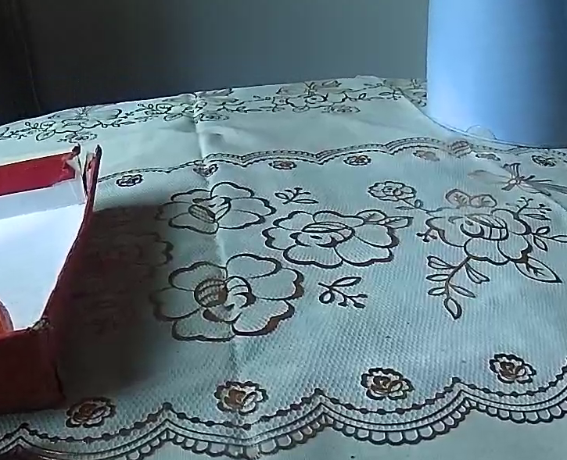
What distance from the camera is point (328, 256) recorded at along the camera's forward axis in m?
0.277

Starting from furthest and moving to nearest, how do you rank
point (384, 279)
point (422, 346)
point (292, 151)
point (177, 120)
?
point (177, 120)
point (292, 151)
point (384, 279)
point (422, 346)

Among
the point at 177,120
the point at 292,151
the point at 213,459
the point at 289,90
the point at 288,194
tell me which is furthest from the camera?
the point at 289,90

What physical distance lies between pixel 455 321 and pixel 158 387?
0.122 m

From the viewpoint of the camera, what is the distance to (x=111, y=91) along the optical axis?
1210 millimetres

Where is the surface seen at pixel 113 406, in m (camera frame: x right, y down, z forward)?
(-0.057, 0.059, 0.185)

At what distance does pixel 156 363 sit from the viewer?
8.16 inches

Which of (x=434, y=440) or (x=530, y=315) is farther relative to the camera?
(x=530, y=315)

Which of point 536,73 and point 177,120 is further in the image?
point 177,120

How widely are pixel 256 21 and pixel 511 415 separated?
1024 millimetres

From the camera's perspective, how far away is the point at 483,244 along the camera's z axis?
289mm

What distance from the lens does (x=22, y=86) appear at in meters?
1.227

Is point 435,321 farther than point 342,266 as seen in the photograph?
No

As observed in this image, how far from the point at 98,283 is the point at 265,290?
78 mm

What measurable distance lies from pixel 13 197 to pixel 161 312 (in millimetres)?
154

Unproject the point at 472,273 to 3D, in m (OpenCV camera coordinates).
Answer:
(0.090, 0.017, 0.266)

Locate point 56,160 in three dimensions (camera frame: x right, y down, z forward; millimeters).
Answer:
(-133, -45, 332)

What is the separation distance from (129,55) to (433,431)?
114.1 centimetres

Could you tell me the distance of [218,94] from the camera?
2.024 feet

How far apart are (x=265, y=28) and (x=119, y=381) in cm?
100.0

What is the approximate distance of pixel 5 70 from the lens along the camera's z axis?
118.8 centimetres

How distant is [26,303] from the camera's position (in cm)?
24.7

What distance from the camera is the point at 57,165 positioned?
0.333m
